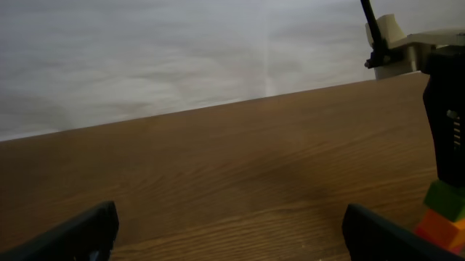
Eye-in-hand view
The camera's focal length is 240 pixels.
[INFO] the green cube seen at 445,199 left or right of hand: Right.
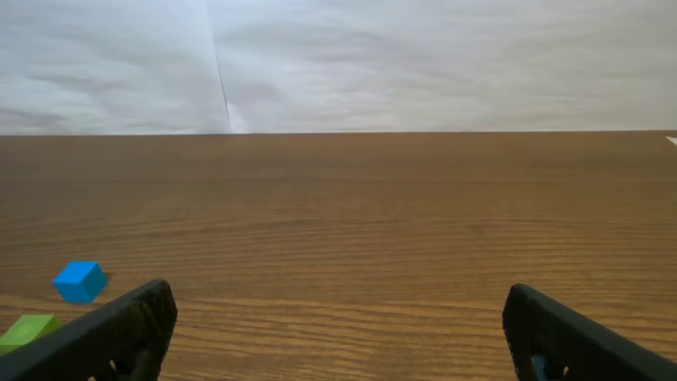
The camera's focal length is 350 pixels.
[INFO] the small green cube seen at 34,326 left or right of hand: Left.
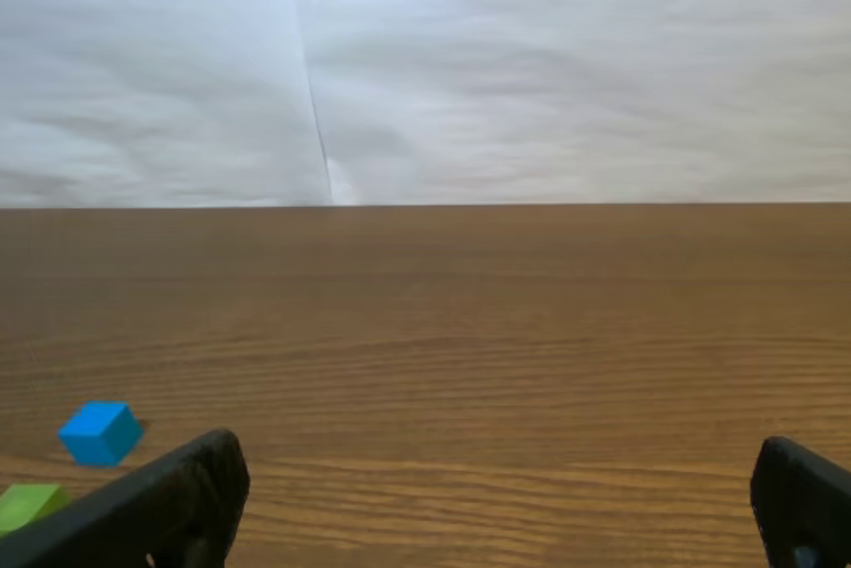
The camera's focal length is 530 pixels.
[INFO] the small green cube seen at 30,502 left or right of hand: Left.
